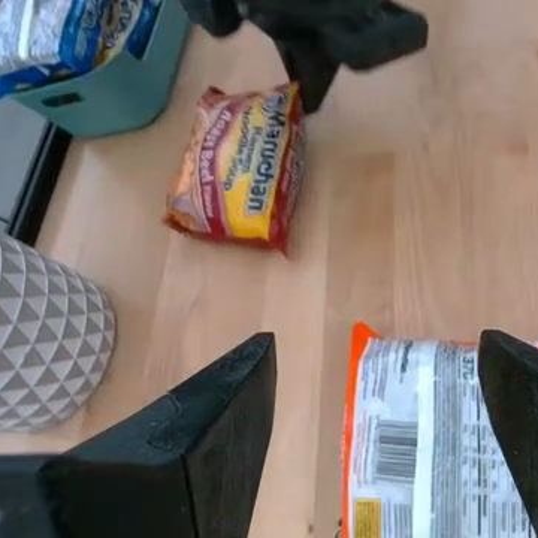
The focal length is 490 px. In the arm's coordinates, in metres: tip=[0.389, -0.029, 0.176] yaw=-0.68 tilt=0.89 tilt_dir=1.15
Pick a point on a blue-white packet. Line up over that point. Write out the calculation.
Blue-white packet: at (42, 42)
Going straight down, the gripper lands at: (452, 452)
Offset right in the picture ~ -0.280 m
Offset up in the picture ~ 0.313 m
Picture right, in the arm's axes = (cos(yaw), sin(yaw)) = (cos(-0.68), sin(-0.68)) = (0.778, -0.629)
Picture up, in the arm's axes = (-sin(yaw), cos(yaw)) = (0.629, 0.778)
Move = offset right * picture right + offset up * picture up = -0.280 * (0.778, -0.629) + 0.313 * (0.629, 0.778) = (-0.021, 0.420) m
Goal = tip + move = (0.389, -0.029) + (-0.021, 0.420) = (0.368, 0.391) m
Length of the move = sqrt((-0.021)**2 + 0.420**2) = 0.421 m
Already lined up (within 0.02 m)? 0.421 >= 0.02, so no
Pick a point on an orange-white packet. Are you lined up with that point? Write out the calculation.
Orange-white packet: at (408, 372)
Going straight down, the gripper lands at: (452, 452)
Offset right in the picture ~ -0.018 m
Offset up in the picture ~ 0.041 m
Picture right, in the arm's axes = (cos(yaw), sin(yaw)) = (cos(-0.68), sin(-0.68)) = (0.778, -0.629)
Picture up, in the arm's axes = (-sin(yaw), cos(yaw)) = (0.629, 0.778)
Move = offset right * picture right + offset up * picture up = -0.018 * (0.778, -0.629) + 0.041 * (0.629, 0.778) = (0.012, 0.043) m
Goal = tip + move = (0.389, -0.029) + (0.012, 0.043) = (0.401, 0.014) m
Length of the move = sqrt(0.012**2 + 0.043**2) = 0.045 m
Lined up (within 0.02 m)? 0.045 >= 0.02, so no
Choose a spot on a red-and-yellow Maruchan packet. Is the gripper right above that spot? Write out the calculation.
Red-and-yellow Maruchan packet: at (232, 196)
Going straight down, the gripper lands at: (452, 452)
Offset right in the picture ~ -0.126 m
Offset up in the picture ~ 0.167 m
Picture right, in the arm's axes = (cos(yaw), sin(yaw)) = (cos(-0.68), sin(-0.68)) = (0.778, -0.629)
Picture up, in the arm's axes = (-sin(yaw), cos(yaw)) = (0.629, 0.778)
Move = offset right * picture right + offset up * picture up = -0.126 * (0.778, -0.629) + 0.167 * (0.629, 0.778) = (0.007, 0.209) m
Goal = tip + move = (0.389, -0.029) + (0.007, 0.209) = (0.396, 0.180) m
Length of the move = sqrt(0.007**2 + 0.209**2) = 0.209 m
Lined up (within 0.02 m)? 0.209 >= 0.02, so no
